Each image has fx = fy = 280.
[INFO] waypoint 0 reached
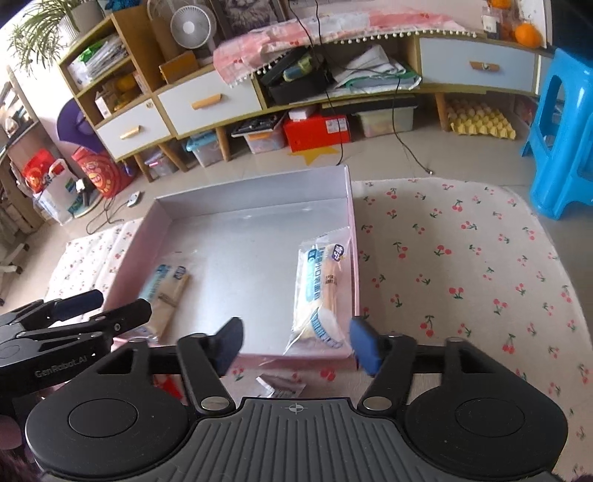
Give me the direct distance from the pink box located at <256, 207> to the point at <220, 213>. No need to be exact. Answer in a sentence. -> The actual distance between the pink box located at <256, 207> and the point at <220, 213> is close to 5 centimetres.
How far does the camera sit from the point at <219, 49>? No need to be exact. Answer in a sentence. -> The image puts the point at <219, 49> at a depth of 74 centimetres.
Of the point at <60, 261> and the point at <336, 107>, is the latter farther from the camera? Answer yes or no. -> yes
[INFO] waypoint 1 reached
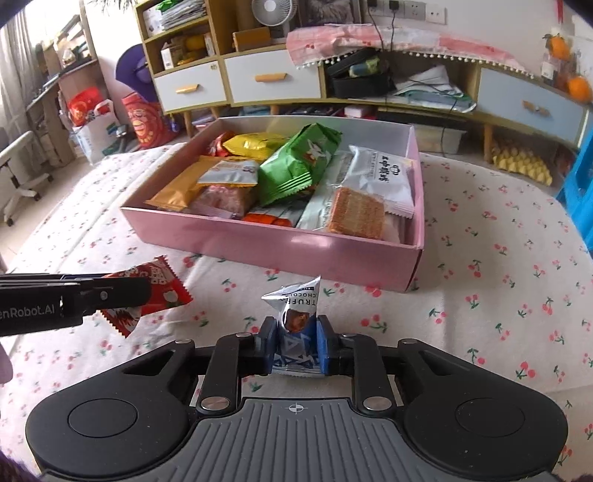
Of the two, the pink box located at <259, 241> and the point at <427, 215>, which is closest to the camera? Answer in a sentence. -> When the pink box located at <259, 241> and the point at <427, 215> are compared by distance to the camera, the closer is the pink box located at <259, 241>.
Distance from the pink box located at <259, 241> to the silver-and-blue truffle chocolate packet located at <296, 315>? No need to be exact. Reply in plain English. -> Straight-line distance, the silver-and-blue truffle chocolate packet located at <296, 315> to the pink box located at <259, 241>: 8 centimetres.
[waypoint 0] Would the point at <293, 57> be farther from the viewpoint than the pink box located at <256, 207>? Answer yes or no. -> yes
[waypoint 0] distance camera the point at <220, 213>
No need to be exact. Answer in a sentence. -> The camera is separated from the point at <220, 213> by 34 centimetres.
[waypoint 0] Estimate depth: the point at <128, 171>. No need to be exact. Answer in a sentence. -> In camera coordinates, the point at <128, 171> has a depth of 115 centimetres.
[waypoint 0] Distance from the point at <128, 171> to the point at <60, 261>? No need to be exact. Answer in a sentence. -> As the crow flies, the point at <60, 261> to the point at <128, 171> is 92 centimetres.
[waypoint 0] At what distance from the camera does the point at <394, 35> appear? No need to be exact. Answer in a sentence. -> The camera sees the point at <394, 35> at a depth of 60 centimetres.
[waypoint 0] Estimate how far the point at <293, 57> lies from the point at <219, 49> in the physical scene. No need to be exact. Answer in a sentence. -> The point at <219, 49> and the point at <293, 57> are 28 centimetres apart.
